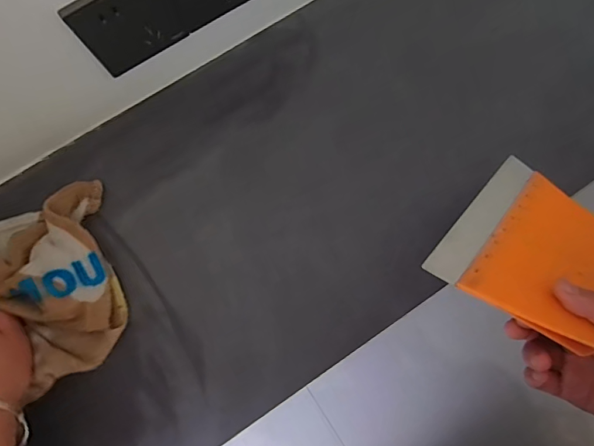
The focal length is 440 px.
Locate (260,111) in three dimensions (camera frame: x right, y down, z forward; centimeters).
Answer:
(-3.8, -12.2, 49.1)

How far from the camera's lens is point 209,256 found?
1.494 ft

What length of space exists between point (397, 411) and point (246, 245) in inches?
15.92

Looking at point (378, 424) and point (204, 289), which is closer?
point (204, 289)

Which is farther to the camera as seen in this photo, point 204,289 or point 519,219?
point 204,289

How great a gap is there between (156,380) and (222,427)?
79mm

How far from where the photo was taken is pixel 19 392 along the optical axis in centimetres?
39.2

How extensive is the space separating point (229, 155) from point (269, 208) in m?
0.07

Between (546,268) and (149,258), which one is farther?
(149,258)

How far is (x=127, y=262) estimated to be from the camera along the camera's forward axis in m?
0.46

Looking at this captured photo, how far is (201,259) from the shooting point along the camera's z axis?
0.46 meters

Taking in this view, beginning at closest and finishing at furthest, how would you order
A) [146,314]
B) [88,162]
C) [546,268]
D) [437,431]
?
[546,268], [146,314], [88,162], [437,431]

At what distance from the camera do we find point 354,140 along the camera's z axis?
18.86 inches

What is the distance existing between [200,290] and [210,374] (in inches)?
3.20

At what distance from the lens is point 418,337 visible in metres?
0.68

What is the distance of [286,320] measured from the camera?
1.428ft

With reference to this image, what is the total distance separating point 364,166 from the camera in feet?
1.55

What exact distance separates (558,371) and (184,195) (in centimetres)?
38.1

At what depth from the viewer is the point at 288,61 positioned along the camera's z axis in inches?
19.73

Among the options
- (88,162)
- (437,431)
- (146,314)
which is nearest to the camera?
(146,314)

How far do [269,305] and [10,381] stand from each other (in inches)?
8.89

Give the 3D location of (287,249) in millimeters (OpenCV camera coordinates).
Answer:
(-9, 28, 452)

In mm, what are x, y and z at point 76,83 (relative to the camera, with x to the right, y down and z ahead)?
(-278, -177, 592)
